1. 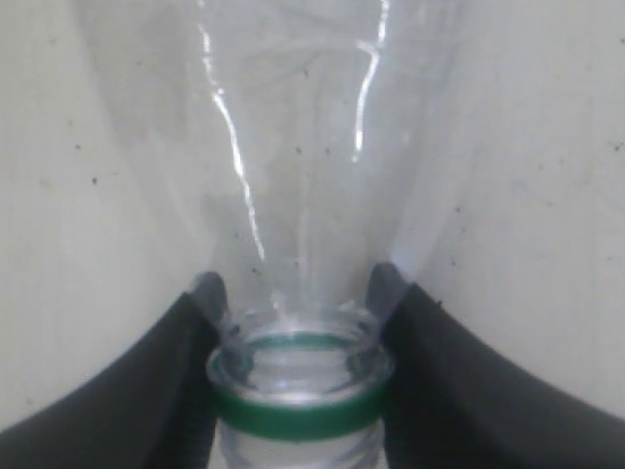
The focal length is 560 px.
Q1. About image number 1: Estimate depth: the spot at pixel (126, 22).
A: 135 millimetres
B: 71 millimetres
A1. A

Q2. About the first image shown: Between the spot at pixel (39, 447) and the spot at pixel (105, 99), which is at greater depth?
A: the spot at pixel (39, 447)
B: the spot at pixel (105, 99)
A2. B

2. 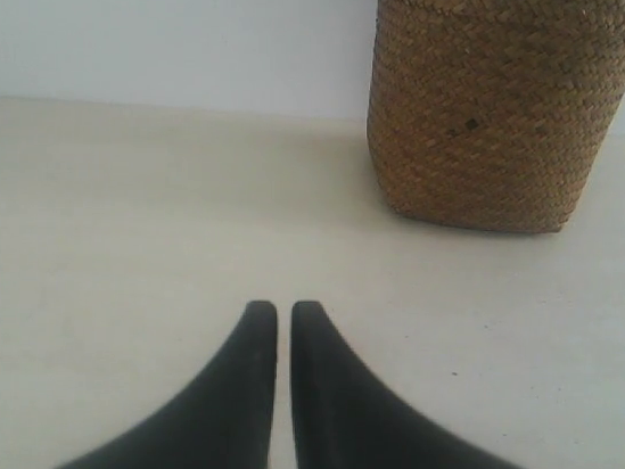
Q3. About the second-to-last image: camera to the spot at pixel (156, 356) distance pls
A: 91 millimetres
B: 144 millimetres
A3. A

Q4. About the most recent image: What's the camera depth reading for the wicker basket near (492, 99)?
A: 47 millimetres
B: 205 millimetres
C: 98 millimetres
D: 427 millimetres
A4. D

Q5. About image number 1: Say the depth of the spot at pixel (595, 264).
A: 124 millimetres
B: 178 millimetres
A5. A

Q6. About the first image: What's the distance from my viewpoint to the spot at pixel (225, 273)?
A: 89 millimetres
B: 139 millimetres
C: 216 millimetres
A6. B

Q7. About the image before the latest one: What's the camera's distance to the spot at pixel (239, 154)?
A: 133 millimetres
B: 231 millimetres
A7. A

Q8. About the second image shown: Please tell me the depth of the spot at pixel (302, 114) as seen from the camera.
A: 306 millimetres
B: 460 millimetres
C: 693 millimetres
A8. C

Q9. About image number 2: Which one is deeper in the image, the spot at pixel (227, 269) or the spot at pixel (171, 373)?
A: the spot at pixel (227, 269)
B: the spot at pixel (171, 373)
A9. A

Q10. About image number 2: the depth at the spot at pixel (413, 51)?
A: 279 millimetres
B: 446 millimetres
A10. B

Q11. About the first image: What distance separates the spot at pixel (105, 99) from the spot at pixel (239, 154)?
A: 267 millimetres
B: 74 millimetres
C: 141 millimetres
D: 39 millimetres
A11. D

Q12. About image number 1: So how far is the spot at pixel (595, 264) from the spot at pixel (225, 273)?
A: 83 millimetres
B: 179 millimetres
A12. A

